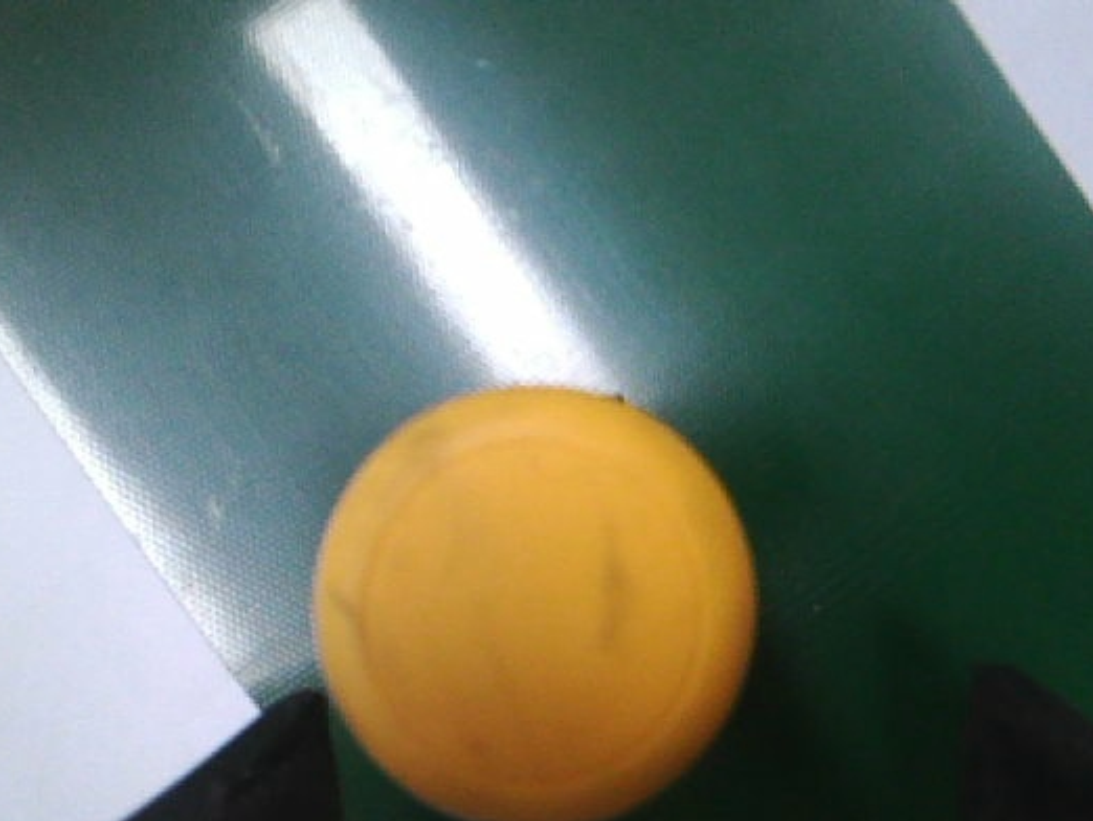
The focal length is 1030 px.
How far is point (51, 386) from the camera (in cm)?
15.2
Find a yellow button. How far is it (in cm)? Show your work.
Position in the image: (537, 566)
Edges: (319, 636), (755, 581)
Size in the image = sqrt((755 - 319)^2 + (636 - 581)^2) = 439 px
True size: about 4.7 cm
Distance from the camera = focal length * true size / size in the image = 1030 * 4.7 / 439 = 11.0 cm
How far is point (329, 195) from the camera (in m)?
0.153
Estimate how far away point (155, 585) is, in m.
0.225
